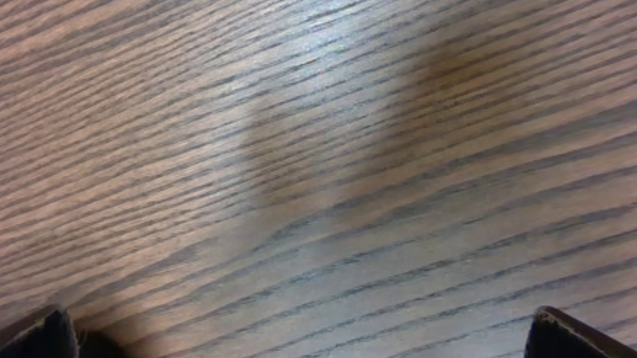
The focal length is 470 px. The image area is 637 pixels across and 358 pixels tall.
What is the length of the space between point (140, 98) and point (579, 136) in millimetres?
149

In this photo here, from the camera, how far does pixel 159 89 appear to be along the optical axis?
166mm

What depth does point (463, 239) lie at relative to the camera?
0.541 ft

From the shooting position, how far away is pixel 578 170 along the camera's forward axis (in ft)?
0.51

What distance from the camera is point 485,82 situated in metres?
0.15

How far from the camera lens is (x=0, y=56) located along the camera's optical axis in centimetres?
17.1

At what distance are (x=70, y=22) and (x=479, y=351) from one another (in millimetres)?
190

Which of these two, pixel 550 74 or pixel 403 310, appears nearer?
pixel 550 74

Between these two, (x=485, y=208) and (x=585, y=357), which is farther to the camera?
(x=485, y=208)

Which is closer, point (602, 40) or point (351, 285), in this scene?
point (602, 40)

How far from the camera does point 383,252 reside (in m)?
0.17

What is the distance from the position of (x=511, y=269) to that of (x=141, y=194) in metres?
0.14

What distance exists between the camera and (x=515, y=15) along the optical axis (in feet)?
0.47

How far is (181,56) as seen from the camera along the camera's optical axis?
16.2 cm

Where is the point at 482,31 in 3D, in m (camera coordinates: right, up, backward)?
(0.051, 0.046, -0.147)

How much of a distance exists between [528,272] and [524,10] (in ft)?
0.28

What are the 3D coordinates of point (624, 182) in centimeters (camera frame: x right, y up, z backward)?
(9.7, -0.1, -15.3)

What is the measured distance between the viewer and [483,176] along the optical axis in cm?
15.9

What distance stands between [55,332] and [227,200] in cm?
9.0

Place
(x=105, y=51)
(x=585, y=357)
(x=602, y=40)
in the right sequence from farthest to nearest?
(x=105, y=51) > (x=602, y=40) > (x=585, y=357)

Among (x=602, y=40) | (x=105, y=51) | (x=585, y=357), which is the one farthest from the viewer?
(x=105, y=51)

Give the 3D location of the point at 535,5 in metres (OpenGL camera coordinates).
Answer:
(0.066, 0.053, -0.143)

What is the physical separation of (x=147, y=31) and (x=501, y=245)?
0.14 metres
